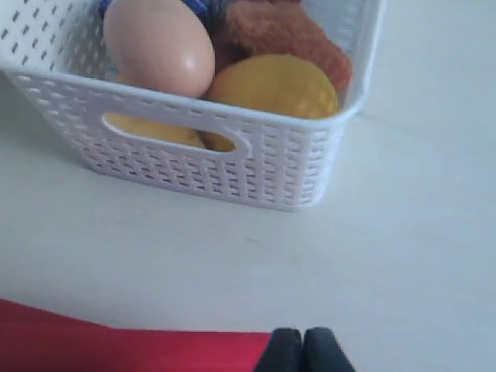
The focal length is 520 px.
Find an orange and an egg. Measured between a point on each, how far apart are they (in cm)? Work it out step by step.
Orange: pixel (274, 86), depth ≈ 22.8 cm
Egg: pixel (158, 39), depth ≈ 21.7 cm
Gap across the image ≈ 5.0 cm
Depth gap = 22.8 - 21.7 = 1.1 cm
Total distance = sqrt(gap across the image^2 + depth gap^2) = sqrt(5.0^2 + 1.1^2) = 5.1 cm
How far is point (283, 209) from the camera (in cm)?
26.1
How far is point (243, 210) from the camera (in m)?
0.27
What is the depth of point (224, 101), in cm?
23.1
